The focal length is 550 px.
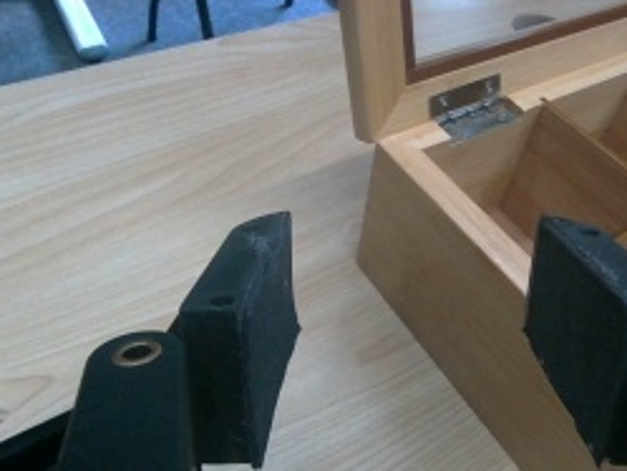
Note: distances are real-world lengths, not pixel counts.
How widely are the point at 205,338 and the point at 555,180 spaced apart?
200 mm

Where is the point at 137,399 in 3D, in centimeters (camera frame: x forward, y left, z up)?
(6.3, 2.0, -1.8)

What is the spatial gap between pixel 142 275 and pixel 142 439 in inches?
7.79

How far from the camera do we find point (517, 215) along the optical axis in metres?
0.261

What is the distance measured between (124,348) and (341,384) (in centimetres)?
15.5

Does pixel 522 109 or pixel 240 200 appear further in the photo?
pixel 240 200

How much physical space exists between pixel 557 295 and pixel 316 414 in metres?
0.135

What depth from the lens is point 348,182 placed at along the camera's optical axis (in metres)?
0.291

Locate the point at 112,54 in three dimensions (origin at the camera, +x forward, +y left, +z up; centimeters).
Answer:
(139.1, 49.3, 44.7)

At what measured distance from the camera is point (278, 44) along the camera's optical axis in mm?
375

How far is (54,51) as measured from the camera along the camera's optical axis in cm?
140.2

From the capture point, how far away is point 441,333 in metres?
0.210

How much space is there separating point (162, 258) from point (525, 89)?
0.176m

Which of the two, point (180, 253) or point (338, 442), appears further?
point (180, 253)

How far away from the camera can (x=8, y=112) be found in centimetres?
31.5

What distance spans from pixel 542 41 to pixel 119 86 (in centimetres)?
23.9

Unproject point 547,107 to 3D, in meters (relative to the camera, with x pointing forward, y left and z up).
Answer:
(0.220, -0.098, 0.054)

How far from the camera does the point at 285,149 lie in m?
0.305

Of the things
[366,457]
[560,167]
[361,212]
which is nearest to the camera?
[366,457]

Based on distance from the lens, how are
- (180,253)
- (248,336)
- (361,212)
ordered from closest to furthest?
(248,336) < (180,253) < (361,212)

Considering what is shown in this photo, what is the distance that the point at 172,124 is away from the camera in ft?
1.031

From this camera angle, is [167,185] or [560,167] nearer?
[560,167]

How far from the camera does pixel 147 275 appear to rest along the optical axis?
24.6 cm
